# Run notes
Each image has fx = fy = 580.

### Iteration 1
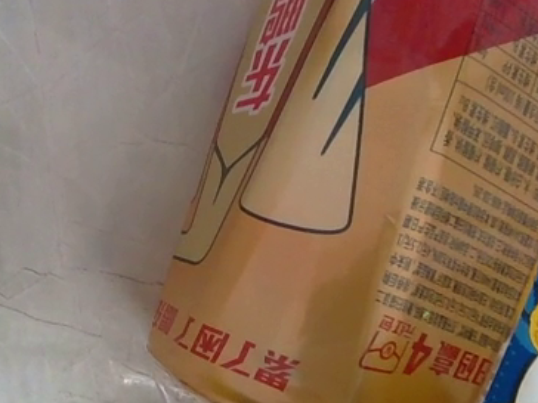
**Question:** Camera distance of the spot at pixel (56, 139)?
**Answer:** The spot at pixel (56, 139) lies at roughly 12.6 cm from the camera.

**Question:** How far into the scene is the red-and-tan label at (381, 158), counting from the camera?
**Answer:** From the viewpoint of this photo, the red-and-tan label at (381, 158) is 9.6 cm away.


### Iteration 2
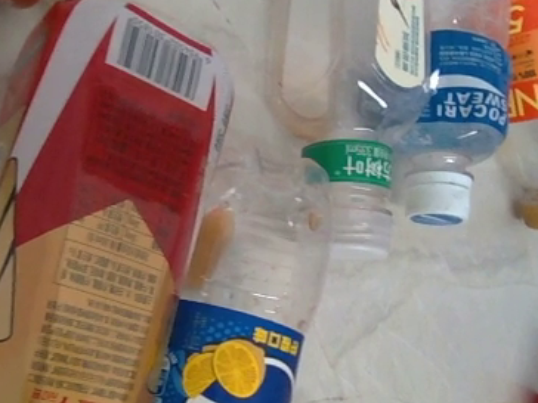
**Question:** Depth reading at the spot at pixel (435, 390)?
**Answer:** The spot at pixel (435, 390) lies at roughly 33.9 cm from the camera.

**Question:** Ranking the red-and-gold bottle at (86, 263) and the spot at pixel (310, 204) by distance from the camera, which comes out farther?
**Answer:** When the red-and-gold bottle at (86, 263) and the spot at pixel (310, 204) are compared by camera distance, the farther is the spot at pixel (310, 204).

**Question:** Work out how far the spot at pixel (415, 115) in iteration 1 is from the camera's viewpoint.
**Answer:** The photo places the spot at pixel (415, 115) in iteration 1 at a depth of 9.6 cm.


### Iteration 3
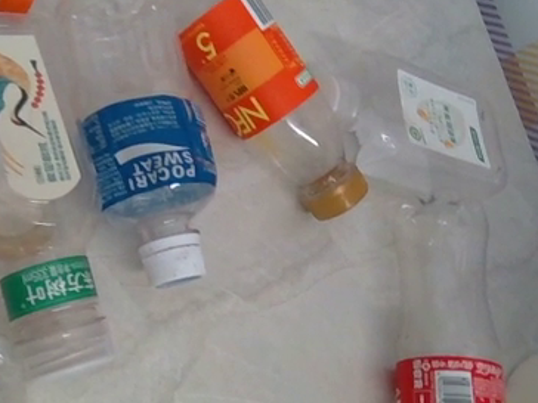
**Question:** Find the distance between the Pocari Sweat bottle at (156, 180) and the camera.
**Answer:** The camera is separated from the Pocari Sweat bottle at (156, 180) by 27.0 cm.

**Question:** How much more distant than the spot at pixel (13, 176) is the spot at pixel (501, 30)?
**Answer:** Compared with the spot at pixel (13, 176), the spot at pixel (501, 30) is farther from the lens by 50.2 cm.

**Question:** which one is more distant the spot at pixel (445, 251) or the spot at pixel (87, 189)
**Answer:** Checking the spot at pixel (445, 251) against the spot at pixel (87, 189), the farther from the camera turns out to be the spot at pixel (445, 251).


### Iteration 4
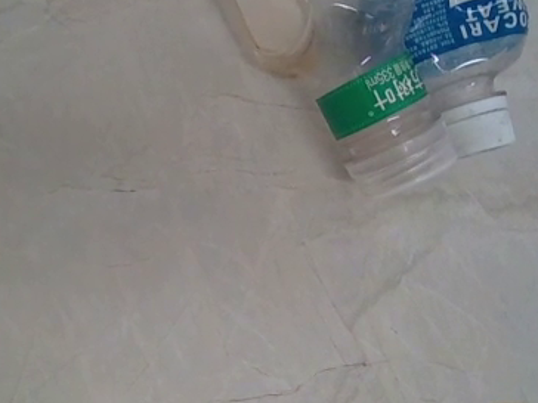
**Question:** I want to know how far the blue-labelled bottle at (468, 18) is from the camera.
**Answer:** In camera coordinates, the blue-labelled bottle at (468, 18) has a depth of 25.4 cm.

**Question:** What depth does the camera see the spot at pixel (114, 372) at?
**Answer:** Looking through the camera, the spot at pixel (114, 372) is about 18.9 cm away.


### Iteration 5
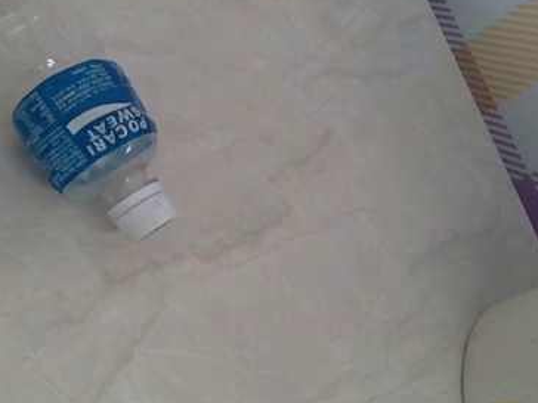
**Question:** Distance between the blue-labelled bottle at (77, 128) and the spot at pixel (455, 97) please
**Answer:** The straight-line distance between the blue-labelled bottle at (77, 128) and the spot at pixel (455, 97) is 45.9 cm.

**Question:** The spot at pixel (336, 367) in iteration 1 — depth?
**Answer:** Measured from the camera, the spot at pixel (336, 367) in iteration 1 is 9.2 cm away.

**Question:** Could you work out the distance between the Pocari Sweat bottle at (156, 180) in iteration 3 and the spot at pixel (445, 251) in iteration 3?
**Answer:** A string stretched from the Pocari Sweat bottle at (156, 180) in iteration 3 to the spot at pixel (445, 251) in iteration 3 would measure 22.0 cm.

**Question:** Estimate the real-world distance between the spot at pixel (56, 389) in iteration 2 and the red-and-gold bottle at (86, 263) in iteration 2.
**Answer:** Taking depth into account, the spot at pixel (56, 389) in iteration 2 and the red-and-gold bottle at (86, 263) in iteration 2 are 3.2 cm apart.

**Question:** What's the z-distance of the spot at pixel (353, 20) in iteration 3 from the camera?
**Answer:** Measured from the camera, the spot at pixel (353, 20) in iteration 3 is 51.6 cm away.

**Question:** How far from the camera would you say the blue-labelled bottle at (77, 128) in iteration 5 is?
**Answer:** Along the camera's viewing axis, the blue-labelled bottle at (77, 128) in iteration 5 is 27.1 cm out.

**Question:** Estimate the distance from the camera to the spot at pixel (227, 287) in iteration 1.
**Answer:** In camera coordinates, the spot at pixel (227, 287) in iteration 1 has a depth of 9.9 cm.

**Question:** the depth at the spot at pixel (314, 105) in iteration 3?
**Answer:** The estimated depth of the spot at pixel (314, 105) in iteration 3 from the camera is 36.0 cm.

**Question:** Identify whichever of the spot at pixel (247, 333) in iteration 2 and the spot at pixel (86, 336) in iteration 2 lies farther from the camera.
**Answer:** For the spot at pixel (247, 333) in iteration 2 versus the spot at pixel (86, 336) in iteration 2, the deeper object is the spot at pixel (247, 333) in iteration 2.

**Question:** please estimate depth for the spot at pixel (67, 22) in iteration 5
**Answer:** The spot at pixel (67, 22) in iteration 5 lies at roughly 30.4 cm from the camera.

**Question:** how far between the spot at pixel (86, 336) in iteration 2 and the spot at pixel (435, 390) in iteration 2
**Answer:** Taking depth into account, the spot at pixel (86, 336) in iteration 2 and the spot at pixel (435, 390) in iteration 2 are 25.0 cm apart.

